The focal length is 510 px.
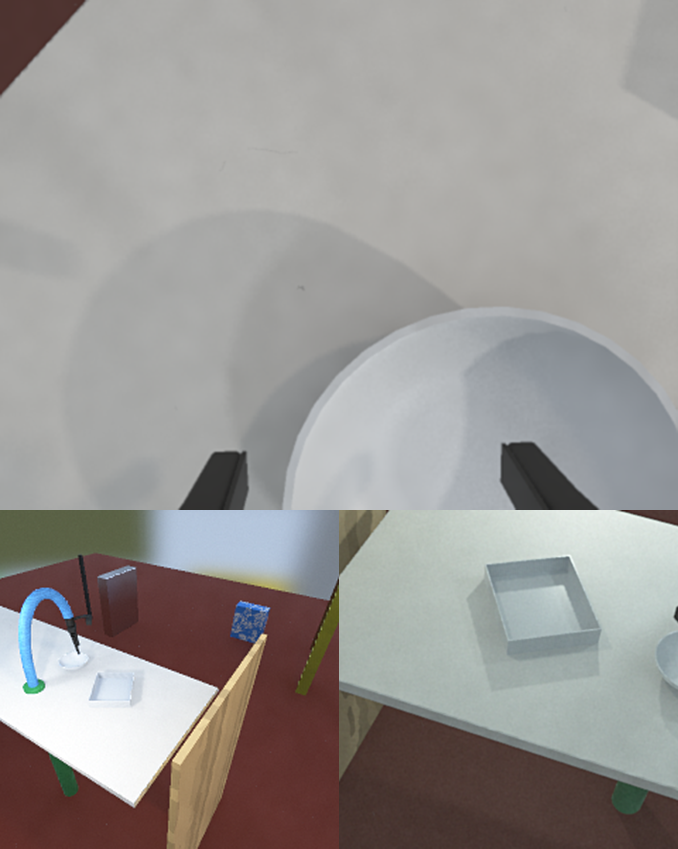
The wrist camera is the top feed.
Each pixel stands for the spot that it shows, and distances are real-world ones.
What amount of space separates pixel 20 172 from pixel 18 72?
40.84 inches

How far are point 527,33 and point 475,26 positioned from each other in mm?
21

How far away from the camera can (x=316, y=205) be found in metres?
0.20

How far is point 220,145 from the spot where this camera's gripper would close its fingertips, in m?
0.13

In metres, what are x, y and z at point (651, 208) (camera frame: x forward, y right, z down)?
(0.202, 0.125, -0.019)

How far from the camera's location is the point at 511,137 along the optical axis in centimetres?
20.1

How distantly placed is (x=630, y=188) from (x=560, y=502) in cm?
13.7

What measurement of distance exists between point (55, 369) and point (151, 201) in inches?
3.18

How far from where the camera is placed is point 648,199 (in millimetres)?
202

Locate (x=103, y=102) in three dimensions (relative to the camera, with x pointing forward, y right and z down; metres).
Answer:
(0.201, -0.093, -0.060)

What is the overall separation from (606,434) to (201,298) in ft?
0.55

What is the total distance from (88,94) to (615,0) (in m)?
0.21

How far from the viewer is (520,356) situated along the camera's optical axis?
0.20 metres

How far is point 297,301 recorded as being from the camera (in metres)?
0.21

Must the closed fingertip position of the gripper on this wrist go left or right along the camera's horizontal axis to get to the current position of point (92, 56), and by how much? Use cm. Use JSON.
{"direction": "left", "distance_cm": 10.7}

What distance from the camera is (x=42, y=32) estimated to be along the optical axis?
102.4 centimetres

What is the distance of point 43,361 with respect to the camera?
0.21 metres

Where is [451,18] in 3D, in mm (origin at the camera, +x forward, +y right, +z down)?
(197, 44, -92)

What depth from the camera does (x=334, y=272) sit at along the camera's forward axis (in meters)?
0.20

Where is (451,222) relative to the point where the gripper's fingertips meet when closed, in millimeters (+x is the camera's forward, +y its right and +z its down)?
(62, 36, -72)

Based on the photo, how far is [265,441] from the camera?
211 mm
